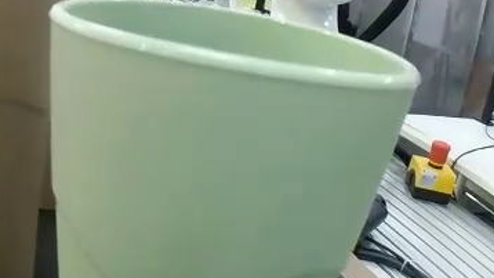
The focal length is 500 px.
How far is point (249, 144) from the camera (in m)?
0.073
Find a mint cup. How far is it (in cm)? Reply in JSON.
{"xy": [224, 140], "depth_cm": 7.3}
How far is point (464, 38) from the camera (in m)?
2.718
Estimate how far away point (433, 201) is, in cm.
81.7
